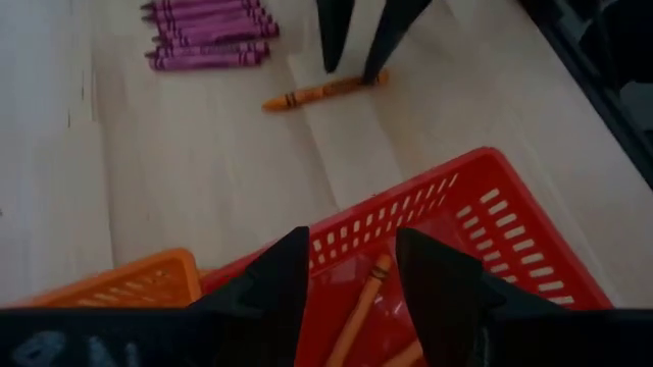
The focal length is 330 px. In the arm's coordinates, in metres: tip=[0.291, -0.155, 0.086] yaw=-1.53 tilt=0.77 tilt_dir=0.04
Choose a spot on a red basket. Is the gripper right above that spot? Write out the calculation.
Red basket: pixel (467, 203)
Spot straight below the gripper: (347, 283)
Gap right in the picture ≈ 0.069 m
Gap up in the picture ≈ 0.041 m
Picture right, in the arm's axes = (cos(yaw), sin(yaw)) = (cos(-1.53), sin(-1.53)) = (0.041, -0.999)
Picture up, in the arm's axes = (-sin(yaw), cos(yaw)) = (0.999, 0.041)
Move = gap right × picture right + gap up × picture up = 0.069 × (0.041, -0.999) + 0.041 × (0.999, 0.041) = (0.044, -0.067) m
Target = tip + move = (0.291, -0.155) + (0.044, -0.067) = (0.335, -0.222) m
Length of the move = √(0.044² + (-0.067)²) = 0.080 m
Lined up (within 0.02 m)? 0.080 ≥ 0.02, so no
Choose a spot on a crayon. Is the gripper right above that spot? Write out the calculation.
Crayon: pixel (304, 96)
Spot straight below the gripper: (347, 283)
Gap right in the picture ≈ -0.028 m
Gap up in the picture ≈ 0.127 m
Picture right, in the arm's axes = (cos(yaw), sin(yaw)) = (cos(-1.53), sin(-1.53)) = (0.041, -0.999)
Picture up, in the arm's axes = (-sin(yaw), cos(yaw)) = (0.999, 0.041)
Move = gap right × picture right + gap up × picture up = -0.028 × (0.041, -0.999) + 0.127 × (0.999, 0.041) = (0.126, 0.033) m
Target = tip + move = (0.291, -0.155) + (0.126, 0.033) = (0.417, -0.122) m
Length of the move = √(0.126² + 0.033²) = 0.130 m
Lined up (within 0.02 m)? 0.130 ≥ 0.02, so no
